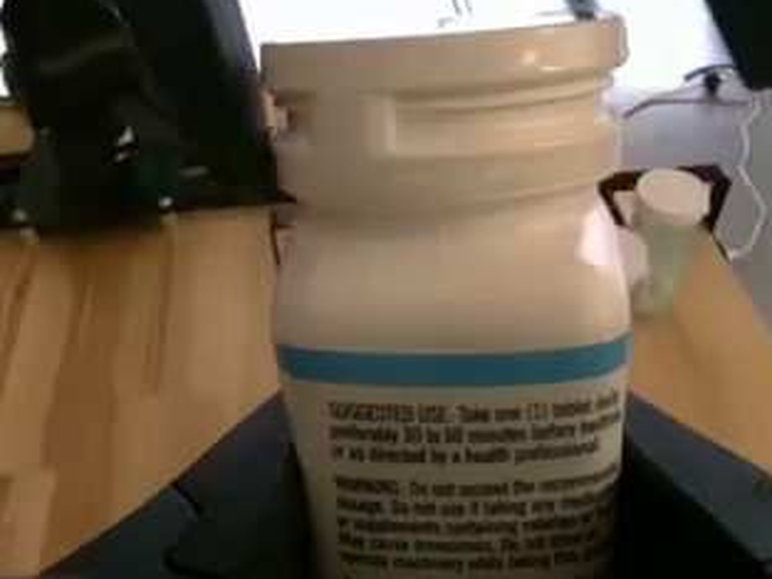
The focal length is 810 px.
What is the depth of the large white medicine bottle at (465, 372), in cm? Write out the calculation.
Real size ≈ 3.4 cm
Edges: (282, 381), (629, 365)
Apparent size = √((629 - 282)² + (381 - 365)²) = 347 px
Distance = focal length · real size / apparent size = 810 · 3.4 / 347 = 7.9 cm
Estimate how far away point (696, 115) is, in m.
2.102
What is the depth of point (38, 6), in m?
0.477
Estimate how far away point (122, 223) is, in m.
0.607
